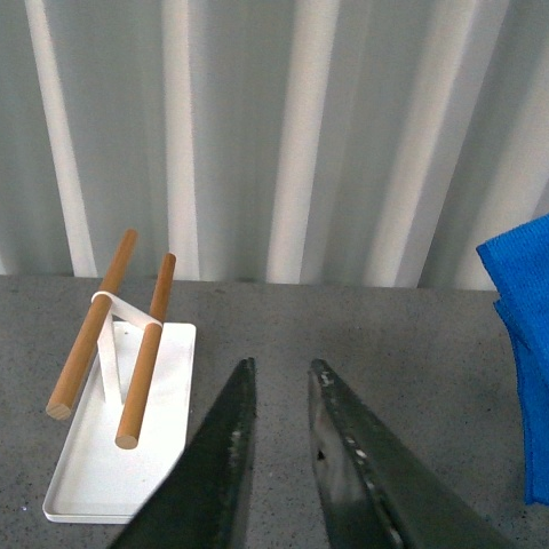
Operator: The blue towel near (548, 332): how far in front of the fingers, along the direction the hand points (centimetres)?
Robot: approx. 13.3cm
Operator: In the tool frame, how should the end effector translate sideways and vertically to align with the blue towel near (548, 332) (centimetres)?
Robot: 17.2cm right; 8.6cm down
